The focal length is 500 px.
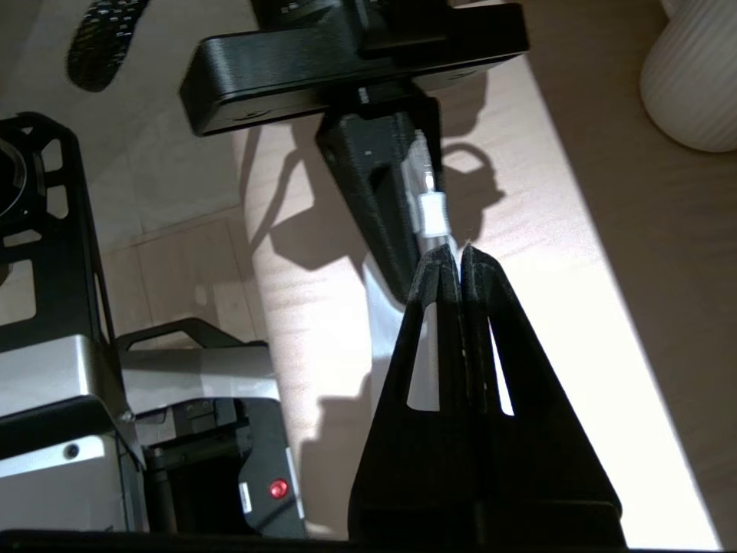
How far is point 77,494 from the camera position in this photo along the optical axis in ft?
1.23

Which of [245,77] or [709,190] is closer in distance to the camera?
[245,77]

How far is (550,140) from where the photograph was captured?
31.1cm

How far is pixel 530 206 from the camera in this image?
30.0 centimetres

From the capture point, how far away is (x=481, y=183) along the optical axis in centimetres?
30.7

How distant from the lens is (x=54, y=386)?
16.85 inches

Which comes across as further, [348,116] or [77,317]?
[77,317]

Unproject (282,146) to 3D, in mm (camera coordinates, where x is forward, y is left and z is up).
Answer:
(328, 55, 85)

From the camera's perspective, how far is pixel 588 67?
32.3 centimetres

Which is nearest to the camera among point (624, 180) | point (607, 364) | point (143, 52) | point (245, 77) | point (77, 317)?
point (245, 77)

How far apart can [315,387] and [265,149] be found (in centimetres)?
15.7

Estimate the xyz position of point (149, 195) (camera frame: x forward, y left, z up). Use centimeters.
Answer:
(126.6, 53.6, 20.1)

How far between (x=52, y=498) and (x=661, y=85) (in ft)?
1.64

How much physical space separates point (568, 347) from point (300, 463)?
6.49 inches

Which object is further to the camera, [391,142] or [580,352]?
[580,352]

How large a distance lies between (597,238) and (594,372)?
0.08 meters

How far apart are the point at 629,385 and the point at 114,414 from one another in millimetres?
415

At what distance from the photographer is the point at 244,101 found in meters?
0.17

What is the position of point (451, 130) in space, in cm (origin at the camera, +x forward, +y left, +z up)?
(31.8, -5.4, 9.6)

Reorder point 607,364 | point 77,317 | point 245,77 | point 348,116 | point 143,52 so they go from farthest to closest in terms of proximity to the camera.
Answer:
point 143,52, point 77,317, point 607,364, point 348,116, point 245,77

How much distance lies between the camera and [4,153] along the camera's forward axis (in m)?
0.46

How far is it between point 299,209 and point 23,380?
296mm

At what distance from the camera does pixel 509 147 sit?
312mm
